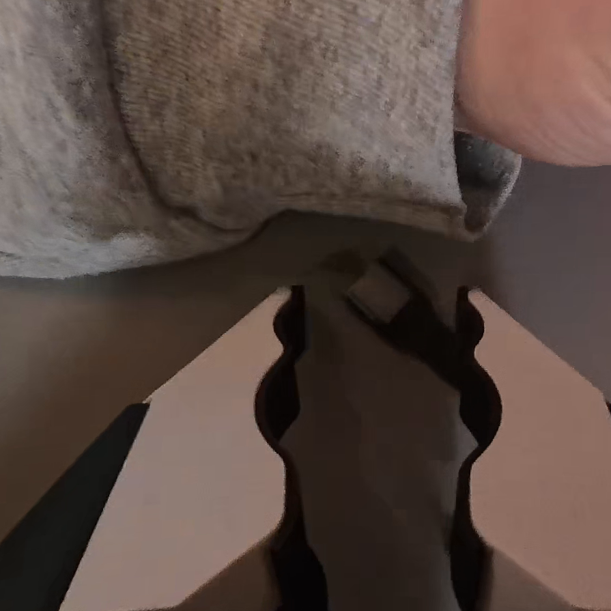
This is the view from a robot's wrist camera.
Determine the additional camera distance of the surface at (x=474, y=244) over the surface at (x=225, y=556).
9.3 cm
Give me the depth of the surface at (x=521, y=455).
7.8 cm
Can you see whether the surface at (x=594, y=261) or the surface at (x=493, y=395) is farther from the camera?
The surface at (x=594, y=261)
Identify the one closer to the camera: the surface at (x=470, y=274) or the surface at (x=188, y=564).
The surface at (x=188, y=564)
